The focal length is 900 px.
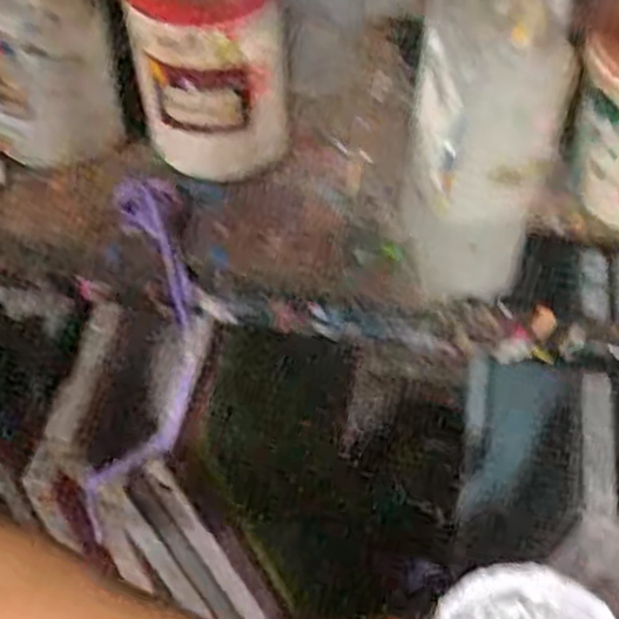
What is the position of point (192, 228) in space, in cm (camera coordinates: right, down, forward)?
(-8.3, -5.8, 66.3)

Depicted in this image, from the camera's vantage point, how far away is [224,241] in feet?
2.180

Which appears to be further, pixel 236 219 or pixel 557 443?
pixel 557 443

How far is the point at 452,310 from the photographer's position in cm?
62.5

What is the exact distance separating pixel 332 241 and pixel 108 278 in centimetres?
16.4

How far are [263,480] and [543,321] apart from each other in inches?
18.91

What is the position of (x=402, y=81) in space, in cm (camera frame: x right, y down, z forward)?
(8.0, -19.3, 77.0)

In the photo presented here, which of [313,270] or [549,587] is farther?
[313,270]

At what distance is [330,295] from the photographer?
2.086 feet

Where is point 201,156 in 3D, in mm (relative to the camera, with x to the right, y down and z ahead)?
(-77, -110, 673)

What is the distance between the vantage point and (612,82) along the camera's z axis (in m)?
0.573

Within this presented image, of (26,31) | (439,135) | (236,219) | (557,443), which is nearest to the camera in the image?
(439,135)

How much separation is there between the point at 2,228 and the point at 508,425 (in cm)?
50.4

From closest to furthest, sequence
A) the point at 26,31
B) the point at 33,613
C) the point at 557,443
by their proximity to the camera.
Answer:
the point at 33,613 < the point at 26,31 < the point at 557,443

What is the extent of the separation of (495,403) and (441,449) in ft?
0.287

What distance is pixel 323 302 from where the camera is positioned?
63.3cm

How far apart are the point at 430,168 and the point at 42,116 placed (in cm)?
28.6

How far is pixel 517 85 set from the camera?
1.649ft

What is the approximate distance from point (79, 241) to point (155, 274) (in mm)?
60

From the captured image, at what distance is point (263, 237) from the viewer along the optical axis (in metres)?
0.667

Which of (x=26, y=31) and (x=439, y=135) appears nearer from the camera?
(x=439, y=135)

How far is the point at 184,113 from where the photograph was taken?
0.644 meters

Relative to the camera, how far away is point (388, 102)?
754 mm
